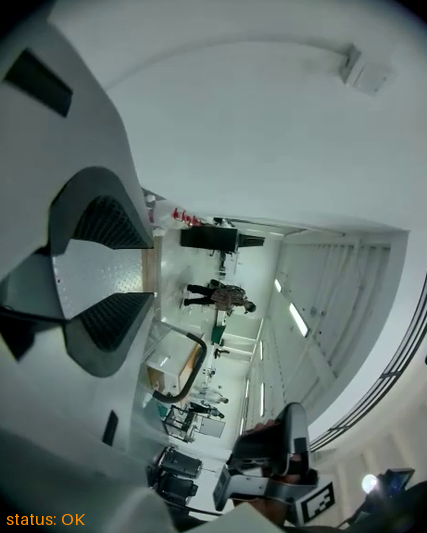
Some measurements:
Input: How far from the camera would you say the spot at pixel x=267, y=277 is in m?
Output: 5.62 m or so.
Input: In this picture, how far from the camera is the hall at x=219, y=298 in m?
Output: Estimated at 2.89 m.
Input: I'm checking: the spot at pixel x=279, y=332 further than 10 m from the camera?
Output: nope
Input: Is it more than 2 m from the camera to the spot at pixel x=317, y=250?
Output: yep
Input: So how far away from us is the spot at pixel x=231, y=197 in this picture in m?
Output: 1.16 m, roughly.
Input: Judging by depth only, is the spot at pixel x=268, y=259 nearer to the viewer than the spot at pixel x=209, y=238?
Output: nope
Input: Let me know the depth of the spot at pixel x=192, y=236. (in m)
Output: Approximately 2.53 m.
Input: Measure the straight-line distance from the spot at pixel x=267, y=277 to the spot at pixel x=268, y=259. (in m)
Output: I'd say 0.78 m.
